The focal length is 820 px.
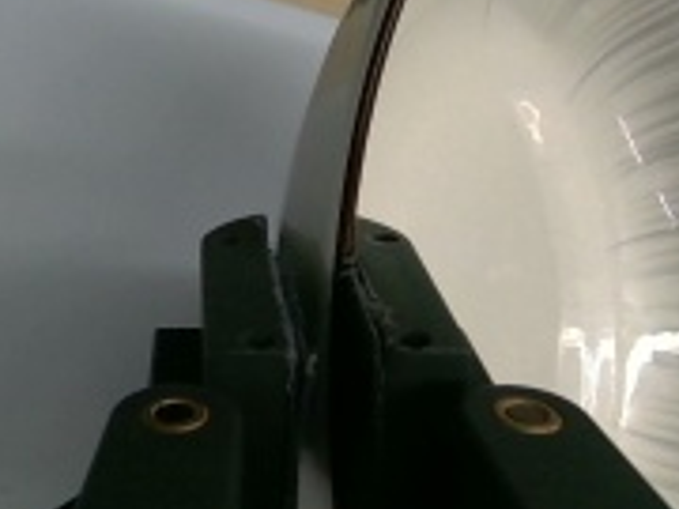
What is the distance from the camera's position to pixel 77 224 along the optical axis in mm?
184

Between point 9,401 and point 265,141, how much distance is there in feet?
0.40

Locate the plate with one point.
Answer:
(541, 179)

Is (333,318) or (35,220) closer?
(333,318)

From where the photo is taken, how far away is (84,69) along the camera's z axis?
208mm

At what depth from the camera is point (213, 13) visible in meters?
0.26

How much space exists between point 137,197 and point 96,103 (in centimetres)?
2.8

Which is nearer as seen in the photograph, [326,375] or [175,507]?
[175,507]

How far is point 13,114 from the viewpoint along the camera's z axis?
0.18 metres

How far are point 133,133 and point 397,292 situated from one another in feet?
0.45

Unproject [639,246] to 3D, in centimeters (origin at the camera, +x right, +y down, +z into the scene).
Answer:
(7.1, -0.2, 21.0)

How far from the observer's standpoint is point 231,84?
0.816 ft

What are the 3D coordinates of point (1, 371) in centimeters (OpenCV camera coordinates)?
(-6.7, 2.3, 15.6)

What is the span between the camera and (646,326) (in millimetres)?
213

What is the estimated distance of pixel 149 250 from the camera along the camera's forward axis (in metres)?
0.20

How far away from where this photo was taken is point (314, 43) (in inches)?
11.49

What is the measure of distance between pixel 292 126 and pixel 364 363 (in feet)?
0.61
